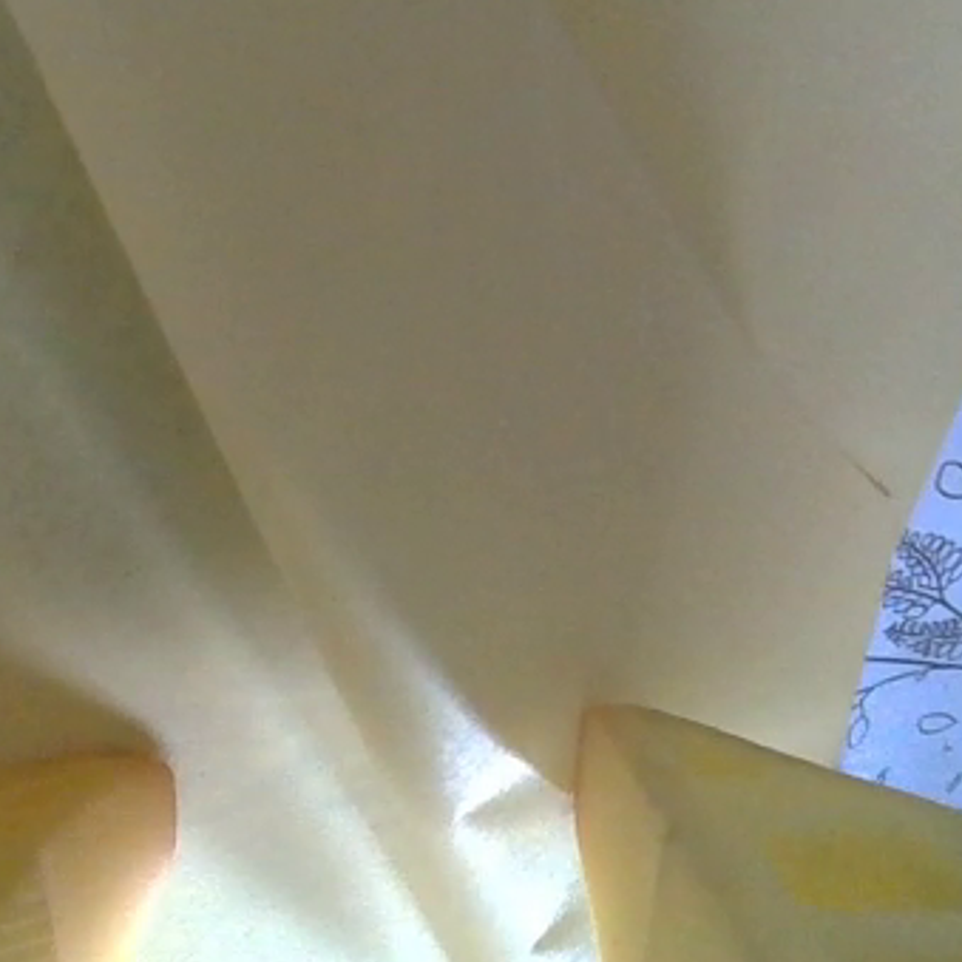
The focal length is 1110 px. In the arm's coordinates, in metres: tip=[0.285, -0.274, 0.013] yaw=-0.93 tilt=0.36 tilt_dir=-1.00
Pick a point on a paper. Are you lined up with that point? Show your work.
Paper: at (347, 248)
Going straight down, the gripper lands at: (346, 762)
Offset right in the picture: about 0.001 m
Offset up in the picture: about 0.047 m
Picture right, in the arm's axes = (cos(yaw), sin(yaw)) = (cos(-0.93), sin(-0.93)) = (0.598, -0.802)
Picture up, in the arm's axes = (-sin(yaw), cos(yaw)) = (0.802, 0.598)
Move = offset right * picture right + offset up * picture up = 0.001 * (0.598, -0.802) + 0.047 * (0.802, 0.598) = (0.038, 0.027) m
Target = tip + move = (0.285, -0.274) + (0.038, 0.027) = (0.323, -0.247) m
Distance to move = sqrt(0.038^2 + 0.027^2) = 0.047 m
Lined up (within 0.02 m)? 0.047 >= 0.02, so no
